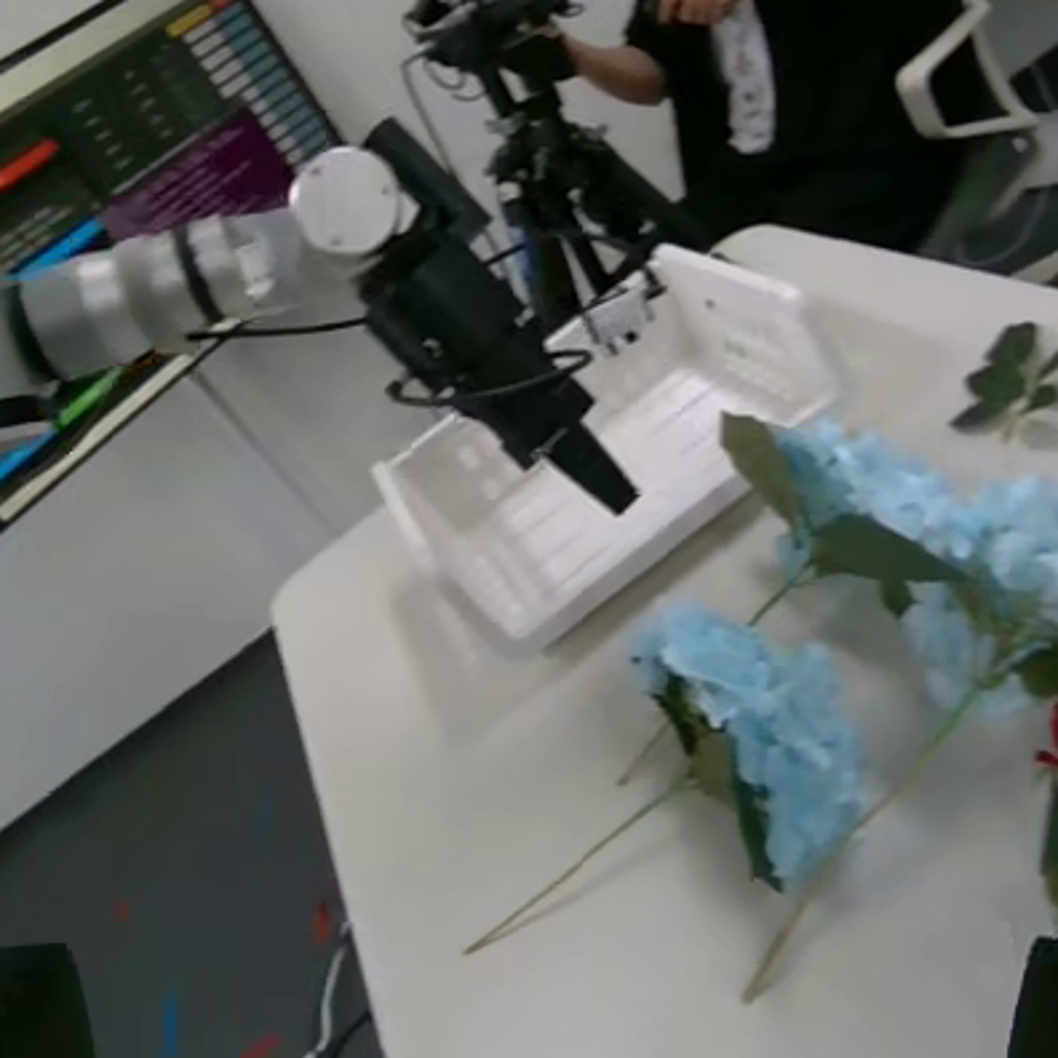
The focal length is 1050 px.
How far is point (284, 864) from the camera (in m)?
2.036
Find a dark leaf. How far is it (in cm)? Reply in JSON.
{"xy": [752, 447], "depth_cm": 73.2}
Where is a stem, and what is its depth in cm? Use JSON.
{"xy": [511, 923], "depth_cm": 65.4}
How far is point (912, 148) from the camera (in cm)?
162.2
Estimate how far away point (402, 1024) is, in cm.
64.1
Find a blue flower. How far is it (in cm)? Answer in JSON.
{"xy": [786, 728], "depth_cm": 56.1}
